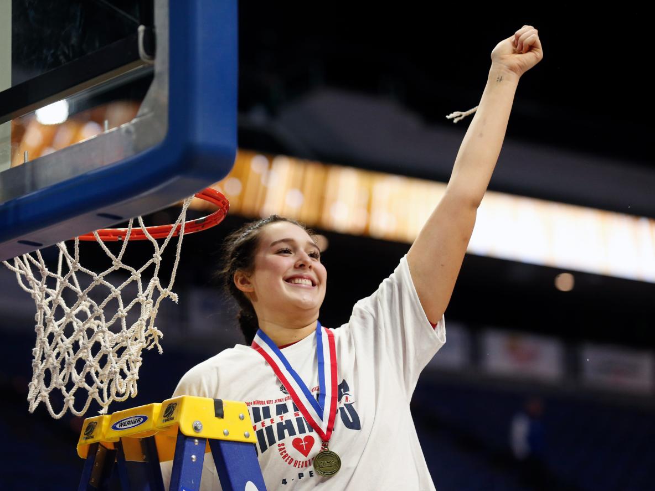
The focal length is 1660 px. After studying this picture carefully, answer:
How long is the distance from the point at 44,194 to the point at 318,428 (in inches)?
48.5

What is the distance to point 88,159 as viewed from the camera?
314 cm

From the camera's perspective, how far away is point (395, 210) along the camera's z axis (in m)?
19.5

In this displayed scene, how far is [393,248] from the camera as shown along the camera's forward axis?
1977 centimetres

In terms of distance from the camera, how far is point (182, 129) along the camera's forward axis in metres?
2.84

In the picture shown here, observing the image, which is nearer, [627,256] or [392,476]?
[392,476]

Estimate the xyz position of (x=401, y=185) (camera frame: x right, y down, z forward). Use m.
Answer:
(0.87, -0.70, 19.47)

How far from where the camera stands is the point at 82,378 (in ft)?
14.6

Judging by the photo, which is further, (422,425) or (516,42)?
(422,425)

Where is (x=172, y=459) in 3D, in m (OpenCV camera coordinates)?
(-0.40, 0.55, 4.26)

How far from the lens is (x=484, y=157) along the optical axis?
4.27 meters

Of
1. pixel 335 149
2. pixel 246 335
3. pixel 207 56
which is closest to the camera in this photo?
pixel 207 56

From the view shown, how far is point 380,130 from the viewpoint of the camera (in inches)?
851

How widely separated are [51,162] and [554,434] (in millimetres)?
19262

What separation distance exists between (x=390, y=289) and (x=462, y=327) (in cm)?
1865

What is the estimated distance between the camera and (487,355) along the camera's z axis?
23159 millimetres

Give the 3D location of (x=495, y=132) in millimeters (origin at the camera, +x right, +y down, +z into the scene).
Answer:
(433, -293, 4274)

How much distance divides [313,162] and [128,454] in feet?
48.1

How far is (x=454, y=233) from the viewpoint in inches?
169

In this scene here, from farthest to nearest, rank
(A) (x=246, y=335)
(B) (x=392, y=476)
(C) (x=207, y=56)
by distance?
(A) (x=246, y=335) > (B) (x=392, y=476) > (C) (x=207, y=56)

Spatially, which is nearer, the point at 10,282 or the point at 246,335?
the point at 246,335

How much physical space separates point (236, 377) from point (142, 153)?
164 centimetres

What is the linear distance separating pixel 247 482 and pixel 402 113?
58.7 feet
